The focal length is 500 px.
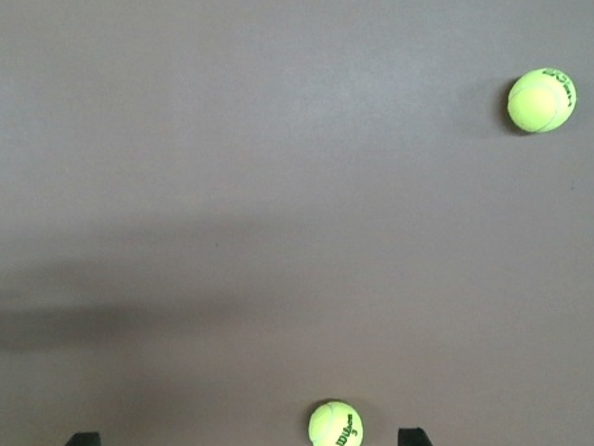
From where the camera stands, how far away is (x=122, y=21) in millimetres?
578

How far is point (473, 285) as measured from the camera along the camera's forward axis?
0.631 meters

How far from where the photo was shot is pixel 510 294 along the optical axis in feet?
2.077

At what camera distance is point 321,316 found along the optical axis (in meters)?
0.635

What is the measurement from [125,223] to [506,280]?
1.569 ft

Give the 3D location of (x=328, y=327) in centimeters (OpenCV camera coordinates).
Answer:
(4.0, 13.3, 63.7)

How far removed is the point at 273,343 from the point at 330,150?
0.254m

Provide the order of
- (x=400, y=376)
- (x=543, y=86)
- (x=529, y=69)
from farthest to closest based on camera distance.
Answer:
(x=400, y=376) > (x=529, y=69) > (x=543, y=86)

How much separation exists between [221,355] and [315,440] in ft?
0.520

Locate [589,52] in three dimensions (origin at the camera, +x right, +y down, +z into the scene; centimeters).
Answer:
(33.3, -19.3, 59.0)

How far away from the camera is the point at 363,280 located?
62.9cm

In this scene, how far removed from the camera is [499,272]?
2.063 ft

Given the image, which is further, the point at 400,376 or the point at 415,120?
the point at 400,376

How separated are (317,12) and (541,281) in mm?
422

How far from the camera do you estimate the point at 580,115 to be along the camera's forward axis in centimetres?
60.0

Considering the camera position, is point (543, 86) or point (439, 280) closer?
point (543, 86)

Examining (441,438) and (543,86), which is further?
(441,438)

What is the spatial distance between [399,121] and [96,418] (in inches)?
21.54

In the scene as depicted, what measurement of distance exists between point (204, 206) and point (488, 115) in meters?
0.351

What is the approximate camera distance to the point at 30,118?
23.36 inches

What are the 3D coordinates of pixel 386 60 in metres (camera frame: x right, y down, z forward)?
(0.102, -0.185, 0.589)

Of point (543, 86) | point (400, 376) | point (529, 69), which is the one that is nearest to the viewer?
point (543, 86)

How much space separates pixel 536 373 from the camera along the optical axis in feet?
2.133
